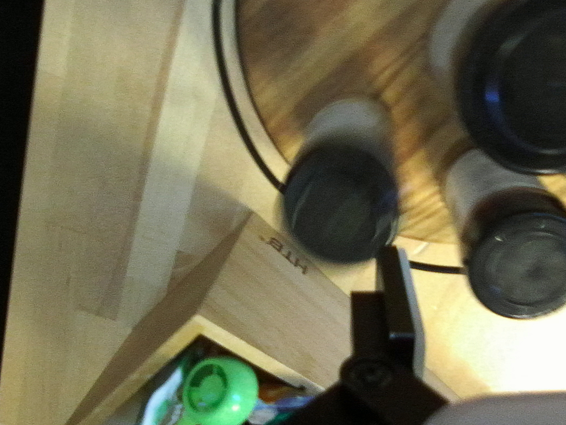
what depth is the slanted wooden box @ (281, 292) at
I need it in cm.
30.5 cm, roughly.

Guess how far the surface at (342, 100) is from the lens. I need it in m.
The camera is 0.287 m from the surface at (342, 100).

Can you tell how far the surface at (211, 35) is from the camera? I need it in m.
Roughly 0.312 m from the viewpoint.

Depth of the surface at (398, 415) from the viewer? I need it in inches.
Its depth is about 3.7 in.

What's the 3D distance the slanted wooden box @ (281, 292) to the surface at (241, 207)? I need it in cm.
Roughly 6.7 cm in a straight line.

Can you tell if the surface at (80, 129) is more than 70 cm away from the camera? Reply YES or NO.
NO

